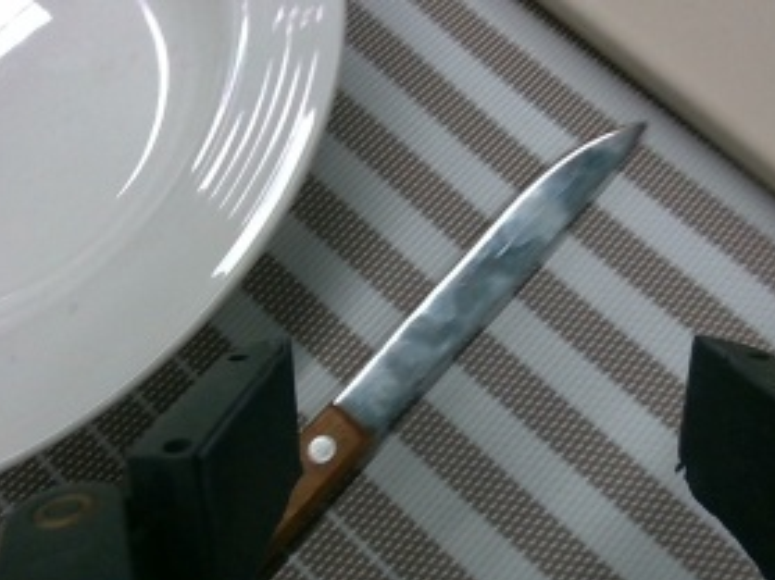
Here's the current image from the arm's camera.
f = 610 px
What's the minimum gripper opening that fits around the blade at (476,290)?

Approx. 1.5 cm

